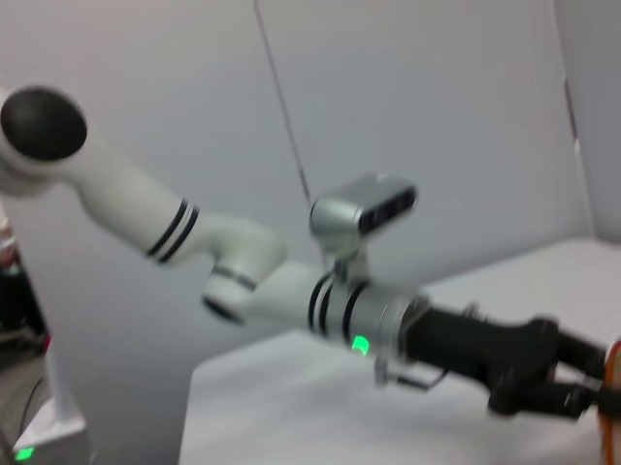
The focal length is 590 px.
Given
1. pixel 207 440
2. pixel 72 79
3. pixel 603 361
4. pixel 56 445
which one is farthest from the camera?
pixel 56 445

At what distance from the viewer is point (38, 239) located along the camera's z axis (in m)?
0.843

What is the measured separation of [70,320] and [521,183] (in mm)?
712

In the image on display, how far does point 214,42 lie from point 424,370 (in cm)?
53.6

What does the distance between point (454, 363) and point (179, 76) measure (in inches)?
23.77

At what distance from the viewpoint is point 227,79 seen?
850 millimetres

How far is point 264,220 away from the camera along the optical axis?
2.933ft

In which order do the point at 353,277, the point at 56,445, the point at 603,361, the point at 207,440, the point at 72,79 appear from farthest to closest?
the point at 56,445 > the point at 72,79 > the point at 207,440 > the point at 353,277 > the point at 603,361

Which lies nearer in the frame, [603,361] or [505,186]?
[603,361]

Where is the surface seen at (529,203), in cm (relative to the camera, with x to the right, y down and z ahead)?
(33.4, -4.7, 93.0)

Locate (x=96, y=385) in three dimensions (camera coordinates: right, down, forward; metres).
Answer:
(-0.328, 0.226, 0.883)

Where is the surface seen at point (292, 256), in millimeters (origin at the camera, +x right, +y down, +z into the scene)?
(-38, 35, 909)

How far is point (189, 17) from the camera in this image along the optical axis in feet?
2.717

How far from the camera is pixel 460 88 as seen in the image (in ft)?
2.918

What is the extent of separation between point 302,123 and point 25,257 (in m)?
0.441

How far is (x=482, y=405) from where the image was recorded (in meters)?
0.526

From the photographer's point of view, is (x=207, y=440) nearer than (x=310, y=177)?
Yes

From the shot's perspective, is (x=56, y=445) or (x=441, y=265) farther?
(x=56, y=445)

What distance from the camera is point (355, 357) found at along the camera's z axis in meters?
0.694

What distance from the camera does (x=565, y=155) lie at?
36.26 inches

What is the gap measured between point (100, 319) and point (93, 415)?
14.9cm

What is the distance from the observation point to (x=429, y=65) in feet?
2.884

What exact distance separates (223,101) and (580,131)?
53.6cm
